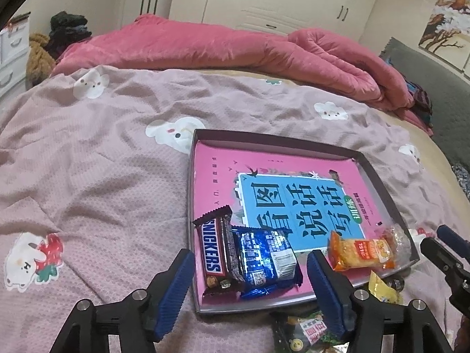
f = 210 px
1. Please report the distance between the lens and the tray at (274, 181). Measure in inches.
It's 11.1 in away.
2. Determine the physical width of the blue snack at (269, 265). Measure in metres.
About 0.051 m.
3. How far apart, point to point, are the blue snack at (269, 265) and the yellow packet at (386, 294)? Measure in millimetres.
~125 mm
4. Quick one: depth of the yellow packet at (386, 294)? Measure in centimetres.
It's about 16.2 cm away.
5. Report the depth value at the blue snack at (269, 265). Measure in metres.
It's 0.178 m away.
